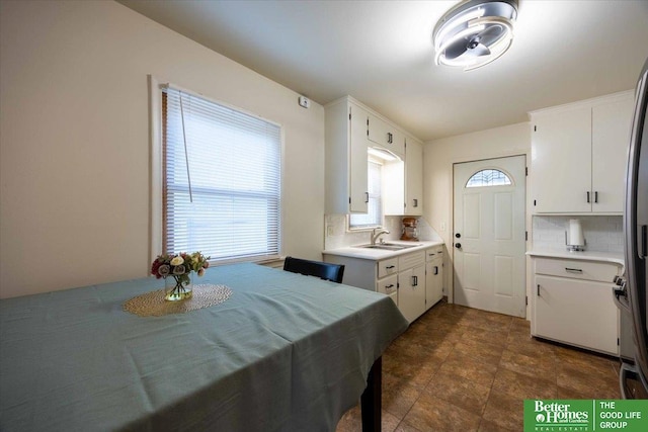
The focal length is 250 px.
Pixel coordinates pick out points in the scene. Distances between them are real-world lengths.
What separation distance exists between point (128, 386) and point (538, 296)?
10.7ft

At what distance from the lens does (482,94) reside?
2404 mm

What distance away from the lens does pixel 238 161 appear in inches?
78.0

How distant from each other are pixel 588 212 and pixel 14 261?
13.9 ft

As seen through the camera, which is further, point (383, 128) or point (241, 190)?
point (383, 128)

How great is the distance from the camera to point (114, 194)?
141cm

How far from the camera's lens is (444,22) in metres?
1.46

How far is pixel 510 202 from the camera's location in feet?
10.5

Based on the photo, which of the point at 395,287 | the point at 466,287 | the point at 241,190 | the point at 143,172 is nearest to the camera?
the point at 143,172

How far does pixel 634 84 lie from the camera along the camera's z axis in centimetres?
218

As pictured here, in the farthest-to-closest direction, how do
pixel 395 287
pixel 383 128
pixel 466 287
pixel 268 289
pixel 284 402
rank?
1. pixel 466 287
2. pixel 383 128
3. pixel 395 287
4. pixel 268 289
5. pixel 284 402

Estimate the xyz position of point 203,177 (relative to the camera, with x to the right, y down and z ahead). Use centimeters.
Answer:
(-86, -27, 177)

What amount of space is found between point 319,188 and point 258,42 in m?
1.35

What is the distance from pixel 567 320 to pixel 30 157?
13.4ft

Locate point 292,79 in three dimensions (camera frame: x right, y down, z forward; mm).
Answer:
(-282, -1209, 2199)

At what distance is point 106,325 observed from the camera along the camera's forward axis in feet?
2.77

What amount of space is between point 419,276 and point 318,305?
228 cm

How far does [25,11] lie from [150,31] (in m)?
0.53

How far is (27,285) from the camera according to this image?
3.87ft

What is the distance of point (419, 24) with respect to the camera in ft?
4.99

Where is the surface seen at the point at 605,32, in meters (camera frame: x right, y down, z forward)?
(1.78, -1.16, 1.57)

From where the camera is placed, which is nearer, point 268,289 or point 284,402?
point 284,402

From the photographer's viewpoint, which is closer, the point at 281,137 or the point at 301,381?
the point at 301,381
